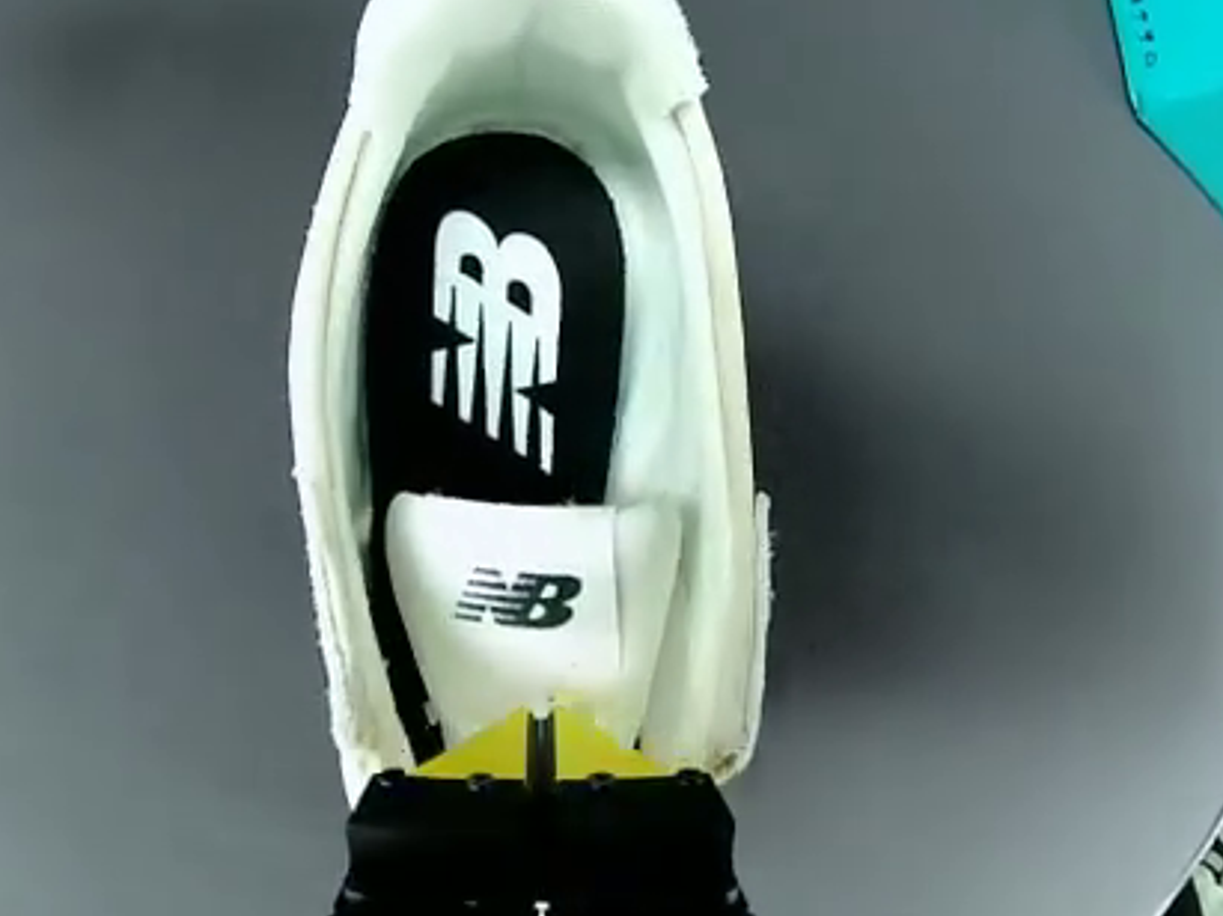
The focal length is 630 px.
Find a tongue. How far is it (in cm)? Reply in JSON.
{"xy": [537, 611], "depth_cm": 10.6}
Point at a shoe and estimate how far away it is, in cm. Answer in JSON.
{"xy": [522, 411], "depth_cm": 14.3}
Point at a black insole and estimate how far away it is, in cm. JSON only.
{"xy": [495, 269], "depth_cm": 13.5}
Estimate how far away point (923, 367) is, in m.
0.185
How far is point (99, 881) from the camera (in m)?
0.223
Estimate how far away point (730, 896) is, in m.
0.061
